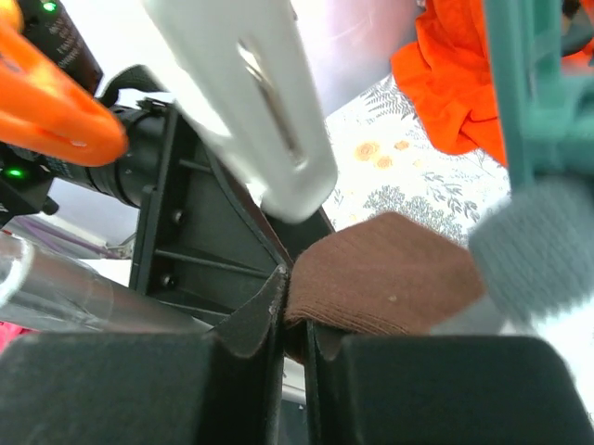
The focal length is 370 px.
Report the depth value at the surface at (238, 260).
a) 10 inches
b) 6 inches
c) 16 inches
b
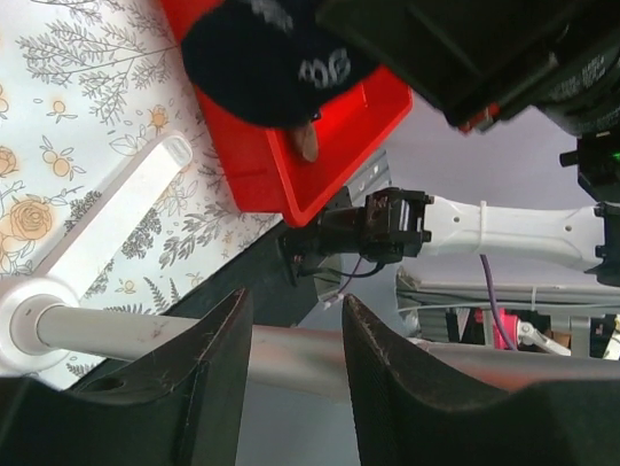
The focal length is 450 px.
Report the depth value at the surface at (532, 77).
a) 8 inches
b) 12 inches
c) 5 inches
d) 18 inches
a
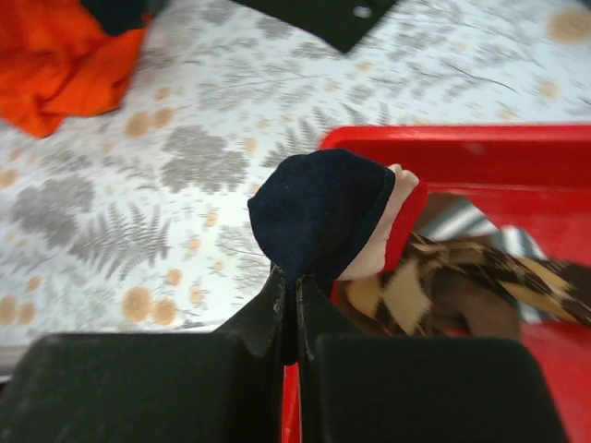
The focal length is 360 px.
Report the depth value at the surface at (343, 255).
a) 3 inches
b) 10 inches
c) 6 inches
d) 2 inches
c
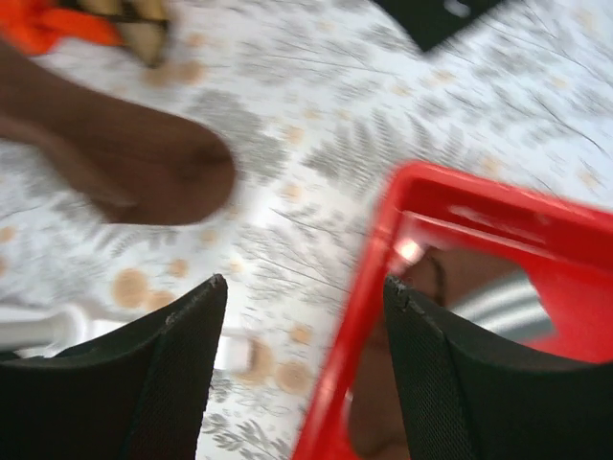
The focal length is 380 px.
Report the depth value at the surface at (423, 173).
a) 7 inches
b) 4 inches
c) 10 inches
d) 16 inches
c
